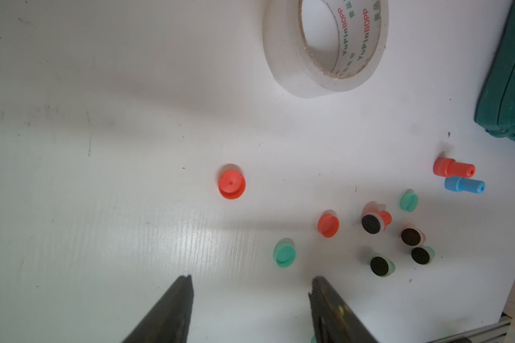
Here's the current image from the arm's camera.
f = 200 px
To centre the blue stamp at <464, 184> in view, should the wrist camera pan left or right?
right
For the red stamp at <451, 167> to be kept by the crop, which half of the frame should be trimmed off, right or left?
left
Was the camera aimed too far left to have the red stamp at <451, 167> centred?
yes
